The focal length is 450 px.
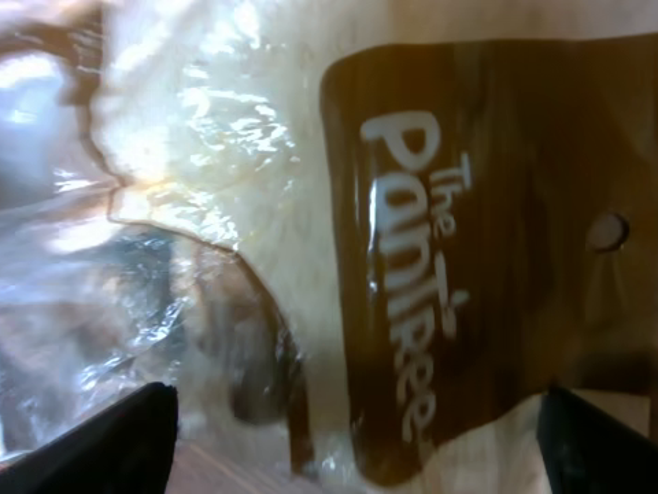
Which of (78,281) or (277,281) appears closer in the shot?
(277,281)

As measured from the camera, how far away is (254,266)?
11.4 centimetres

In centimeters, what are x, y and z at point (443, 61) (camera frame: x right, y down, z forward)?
(2.3, -3.6, 8.5)

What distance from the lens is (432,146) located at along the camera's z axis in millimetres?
89

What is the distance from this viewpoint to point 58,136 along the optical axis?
0.131 m

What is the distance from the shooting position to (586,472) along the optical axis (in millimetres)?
73

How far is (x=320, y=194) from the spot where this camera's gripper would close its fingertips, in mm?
48

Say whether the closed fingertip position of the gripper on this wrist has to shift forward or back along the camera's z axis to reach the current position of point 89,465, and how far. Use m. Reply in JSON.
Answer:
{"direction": "back", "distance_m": 0.026}

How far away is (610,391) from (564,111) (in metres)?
0.059

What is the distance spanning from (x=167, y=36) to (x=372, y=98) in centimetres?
5.4

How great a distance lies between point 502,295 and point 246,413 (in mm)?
77

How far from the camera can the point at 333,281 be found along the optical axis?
10.6 centimetres

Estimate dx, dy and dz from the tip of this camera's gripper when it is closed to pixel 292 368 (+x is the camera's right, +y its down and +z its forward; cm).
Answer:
(-1.6, -0.3, 2.1)

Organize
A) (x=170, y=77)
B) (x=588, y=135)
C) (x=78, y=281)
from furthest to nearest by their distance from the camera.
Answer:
1. (x=78, y=281)
2. (x=170, y=77)
3. (x=588, y=135)

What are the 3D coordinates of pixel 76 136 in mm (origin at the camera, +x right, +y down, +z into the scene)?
(-70, -31, 129)

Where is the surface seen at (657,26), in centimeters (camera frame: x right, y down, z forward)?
(5.7, -3.8, 7.2)

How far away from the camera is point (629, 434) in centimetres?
6.7

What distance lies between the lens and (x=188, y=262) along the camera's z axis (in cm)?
12.1

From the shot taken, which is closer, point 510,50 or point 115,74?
point 510,50

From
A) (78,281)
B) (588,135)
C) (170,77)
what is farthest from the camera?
(78,281)

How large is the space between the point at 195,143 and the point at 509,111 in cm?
7.4

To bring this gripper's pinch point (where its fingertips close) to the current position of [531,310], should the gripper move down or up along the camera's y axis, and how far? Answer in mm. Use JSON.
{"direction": "up", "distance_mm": 21}

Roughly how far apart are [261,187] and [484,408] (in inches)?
2.87

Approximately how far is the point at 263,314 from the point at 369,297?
0.030m

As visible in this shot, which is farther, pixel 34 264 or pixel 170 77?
pixel 34 264

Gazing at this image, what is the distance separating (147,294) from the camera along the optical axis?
0.420 feet

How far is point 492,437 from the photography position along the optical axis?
0.099 m
